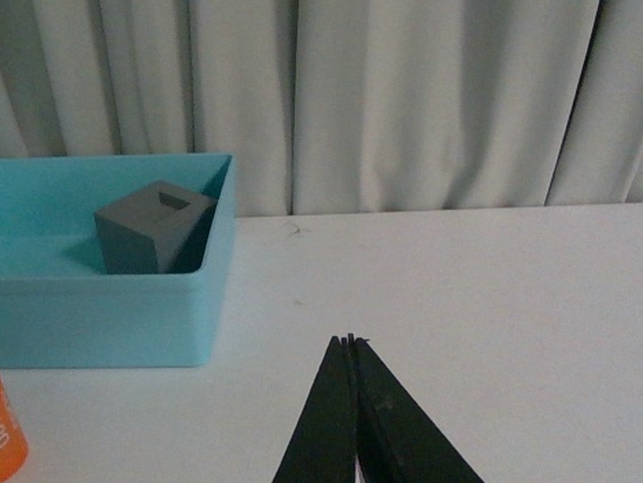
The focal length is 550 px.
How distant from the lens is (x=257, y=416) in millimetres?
427

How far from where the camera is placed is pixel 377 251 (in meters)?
0.630

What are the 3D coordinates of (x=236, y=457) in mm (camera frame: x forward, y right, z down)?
(395, -62, 156)

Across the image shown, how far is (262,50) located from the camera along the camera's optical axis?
1.876ft

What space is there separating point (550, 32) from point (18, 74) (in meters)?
0.574

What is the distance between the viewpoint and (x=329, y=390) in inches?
3.29

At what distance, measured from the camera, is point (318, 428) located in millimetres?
75

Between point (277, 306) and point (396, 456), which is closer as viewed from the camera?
point (396, 456)

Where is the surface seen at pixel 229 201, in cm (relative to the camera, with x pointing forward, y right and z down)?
(57.0, -9.7, -4.3)

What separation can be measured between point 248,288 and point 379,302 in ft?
0.439

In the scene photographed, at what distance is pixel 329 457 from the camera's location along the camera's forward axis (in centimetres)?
7.0

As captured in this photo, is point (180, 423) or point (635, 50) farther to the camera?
point (635, 50)

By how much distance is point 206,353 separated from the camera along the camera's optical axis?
465mm

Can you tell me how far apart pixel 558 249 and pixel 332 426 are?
623 millimetres

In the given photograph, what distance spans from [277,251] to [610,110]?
0.411m

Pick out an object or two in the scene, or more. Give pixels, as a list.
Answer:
- box (50, 301)

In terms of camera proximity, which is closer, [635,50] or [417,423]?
[417,423]

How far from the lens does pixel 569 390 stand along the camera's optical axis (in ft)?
1.508
